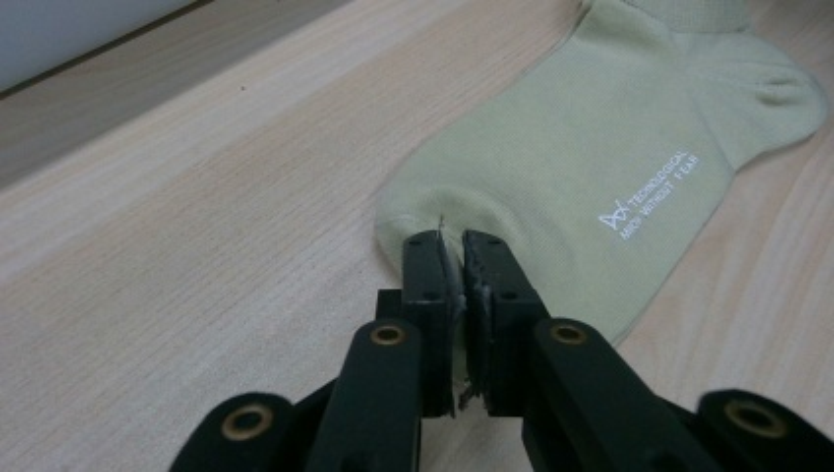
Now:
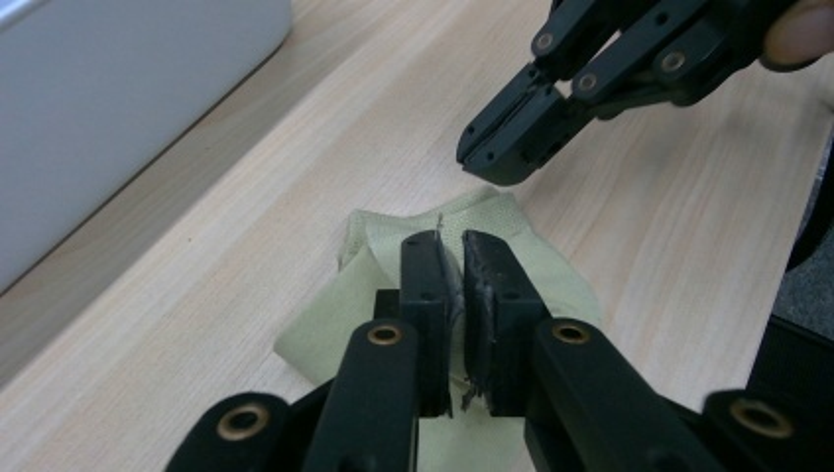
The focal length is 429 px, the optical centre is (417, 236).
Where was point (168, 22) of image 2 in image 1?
out of view
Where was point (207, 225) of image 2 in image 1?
[267, 78]
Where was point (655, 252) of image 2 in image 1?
[795, 215]
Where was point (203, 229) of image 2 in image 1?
[261, 81]
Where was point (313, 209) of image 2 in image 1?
[397, 88]
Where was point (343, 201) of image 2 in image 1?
[433, 86]
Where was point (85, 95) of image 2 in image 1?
out of view
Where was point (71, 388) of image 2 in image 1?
[64, 224]
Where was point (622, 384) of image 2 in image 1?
on the gripper
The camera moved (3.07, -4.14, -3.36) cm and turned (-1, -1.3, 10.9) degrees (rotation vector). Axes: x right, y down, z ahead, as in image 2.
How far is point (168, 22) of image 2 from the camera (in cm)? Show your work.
Match in image 1: out of view, so can't triangulate
Depth ≈ 15.6 cm
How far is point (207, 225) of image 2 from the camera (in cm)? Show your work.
Match in image 1: (267, 78)
Lens distortion: small
Corrected for the turn = (267, 78) rotated by (1, 1.3, -10.9) degrees = (249, 101)
Disparity in y = 101 − 225 = -124 px
Pixels from centre = 101 − 236 = -135 px
Depth = (focal length × move down − pixels from centre × move ahead) ÷ disparity = (429 × (-4.14) − (-135) × (-3.36)) ÷ (-124) = (-1776.06 − 453.6) ÷ (-124) = -2229.66 ÷ (-124) = 18.0 cm
